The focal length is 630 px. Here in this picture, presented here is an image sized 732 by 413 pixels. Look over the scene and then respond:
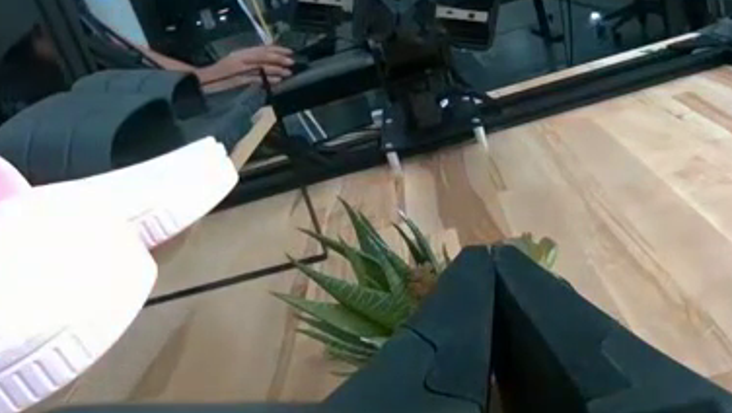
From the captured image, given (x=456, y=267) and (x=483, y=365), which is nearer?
(x=483, y=365)

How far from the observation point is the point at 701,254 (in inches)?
16.06

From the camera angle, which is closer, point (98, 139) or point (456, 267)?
point (456, 267)

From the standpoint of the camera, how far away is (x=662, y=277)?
400 millimetres

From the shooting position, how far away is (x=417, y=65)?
0.725m

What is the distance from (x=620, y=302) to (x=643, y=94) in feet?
1.445

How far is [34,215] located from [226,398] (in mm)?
185

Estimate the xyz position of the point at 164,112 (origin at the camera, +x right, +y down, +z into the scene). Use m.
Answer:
(-0.127, -0.061, 0.414)

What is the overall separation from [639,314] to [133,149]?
31.6 cm

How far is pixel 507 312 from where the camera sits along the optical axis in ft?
0.278

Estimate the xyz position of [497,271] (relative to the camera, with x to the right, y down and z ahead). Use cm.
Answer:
(1.9, 0.9, 9.1)

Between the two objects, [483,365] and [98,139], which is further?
[98,139]

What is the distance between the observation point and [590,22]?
11.296 feet

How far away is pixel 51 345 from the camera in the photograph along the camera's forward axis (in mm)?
227

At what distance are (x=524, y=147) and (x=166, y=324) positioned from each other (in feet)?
1.334

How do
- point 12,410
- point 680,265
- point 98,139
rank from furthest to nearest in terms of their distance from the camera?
point 680,265 → point 98,139 → point 12,410

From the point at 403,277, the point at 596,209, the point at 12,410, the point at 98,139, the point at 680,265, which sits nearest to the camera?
the point at 12,410

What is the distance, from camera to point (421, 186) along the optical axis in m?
0.686

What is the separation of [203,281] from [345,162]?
255 mm

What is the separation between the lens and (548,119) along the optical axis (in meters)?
0.757

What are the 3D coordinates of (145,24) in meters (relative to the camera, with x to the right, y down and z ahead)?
(-1.261, -1.053, 3.714)

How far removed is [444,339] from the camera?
7.1 centimetres

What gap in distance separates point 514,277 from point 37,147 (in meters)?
0.338
